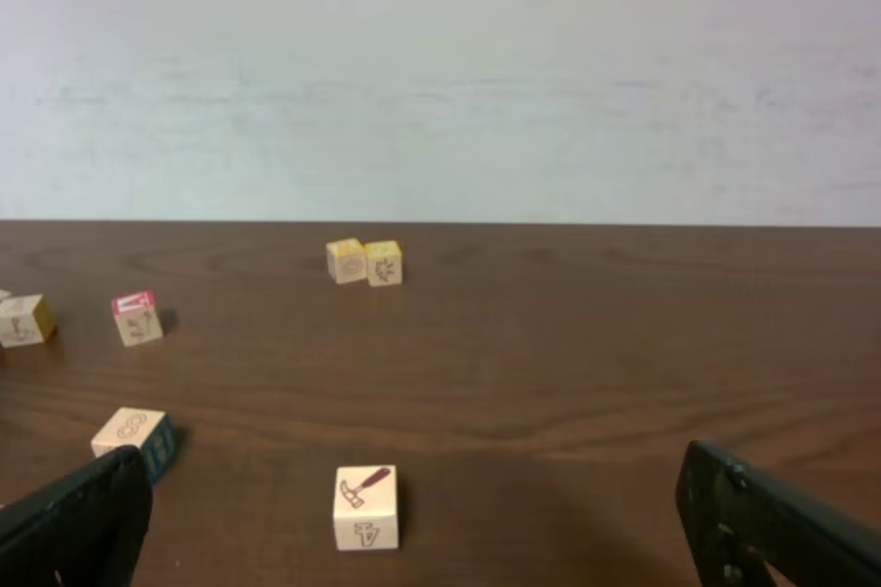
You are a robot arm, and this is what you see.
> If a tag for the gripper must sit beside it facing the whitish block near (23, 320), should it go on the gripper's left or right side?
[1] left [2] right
[1] left
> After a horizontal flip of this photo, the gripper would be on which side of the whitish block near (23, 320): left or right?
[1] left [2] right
[1] left
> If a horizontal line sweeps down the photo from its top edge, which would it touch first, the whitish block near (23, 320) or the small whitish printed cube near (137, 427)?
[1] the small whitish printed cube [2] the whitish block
[2] the whitish block
